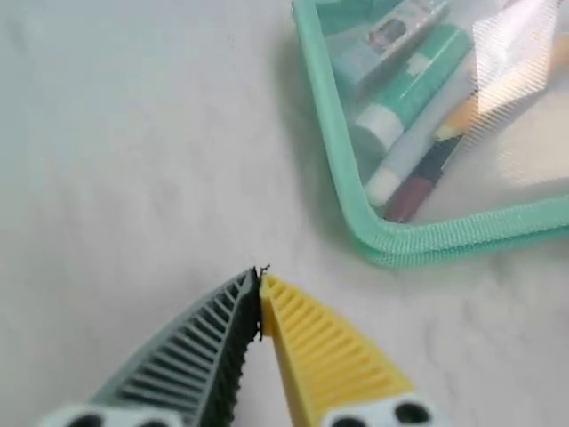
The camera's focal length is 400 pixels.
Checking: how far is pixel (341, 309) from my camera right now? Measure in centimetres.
Pixel (341, 309) appears at a camera distance of 15.6 centimeters.

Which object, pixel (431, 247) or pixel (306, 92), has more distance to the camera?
Comparing pixel (306, 92) and pixel (431, 247), the more distant object is pixel (306, 92).

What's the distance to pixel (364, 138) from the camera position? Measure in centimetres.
The camera is separated from pixel (364, 138) by 16.1 centimeters.

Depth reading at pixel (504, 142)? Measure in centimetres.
The estimated depth of pixel (504, 142) from the camera is 16.8 centimeters.

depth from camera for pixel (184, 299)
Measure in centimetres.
The z-distance from the camera to pixel (184, 299) is 16.7 centimeters.

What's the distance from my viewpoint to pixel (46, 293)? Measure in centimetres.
Pixel (46, 293) appears at a camera distance of 17.7 centimeters.

